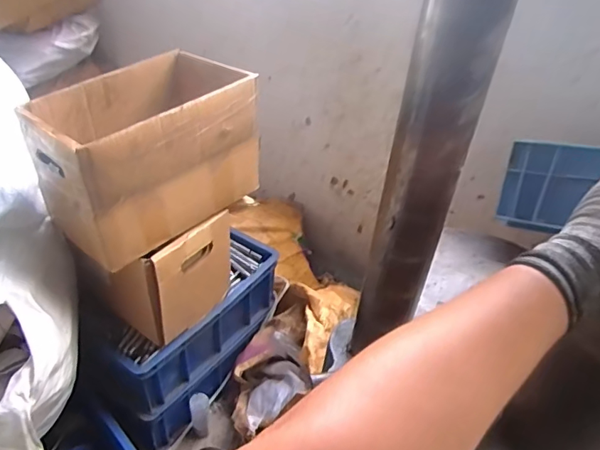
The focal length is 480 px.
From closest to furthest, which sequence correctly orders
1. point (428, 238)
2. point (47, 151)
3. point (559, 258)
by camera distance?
point (559, 258), point (428, 238), point (47, 151)

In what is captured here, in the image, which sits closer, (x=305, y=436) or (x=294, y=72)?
(x=305, y=436)

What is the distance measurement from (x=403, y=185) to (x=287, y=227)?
798 millimetres

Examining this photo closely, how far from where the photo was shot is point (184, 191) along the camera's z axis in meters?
0.71

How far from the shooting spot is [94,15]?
141.1 centimetres

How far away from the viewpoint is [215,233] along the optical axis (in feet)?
2.63

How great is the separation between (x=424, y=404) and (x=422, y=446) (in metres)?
0.02

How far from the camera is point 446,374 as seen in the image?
277 mm

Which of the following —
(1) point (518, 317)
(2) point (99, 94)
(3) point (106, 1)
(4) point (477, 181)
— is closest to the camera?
(1) point (518, 317)

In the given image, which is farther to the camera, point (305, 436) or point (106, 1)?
point (106, 1)

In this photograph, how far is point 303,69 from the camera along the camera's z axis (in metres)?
1.18

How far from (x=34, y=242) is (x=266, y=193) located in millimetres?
823

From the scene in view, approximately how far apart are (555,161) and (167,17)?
1.04 m

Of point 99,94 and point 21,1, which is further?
point 21,1

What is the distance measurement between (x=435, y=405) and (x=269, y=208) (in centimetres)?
109.2

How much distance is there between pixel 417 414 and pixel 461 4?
291 millimetres

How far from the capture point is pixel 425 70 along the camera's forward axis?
1.376ft

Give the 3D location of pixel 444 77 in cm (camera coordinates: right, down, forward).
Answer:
(10.9, -11.5, 41.4)

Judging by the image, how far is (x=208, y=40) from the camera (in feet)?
4.24

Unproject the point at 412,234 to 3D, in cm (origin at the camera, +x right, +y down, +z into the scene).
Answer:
(10.8, 1.1, 51.4)

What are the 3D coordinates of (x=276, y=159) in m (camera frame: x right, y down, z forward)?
(-0.077, -0.180, 1.364)

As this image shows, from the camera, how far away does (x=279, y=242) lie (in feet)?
4.03

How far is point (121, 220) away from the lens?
0.62 metres
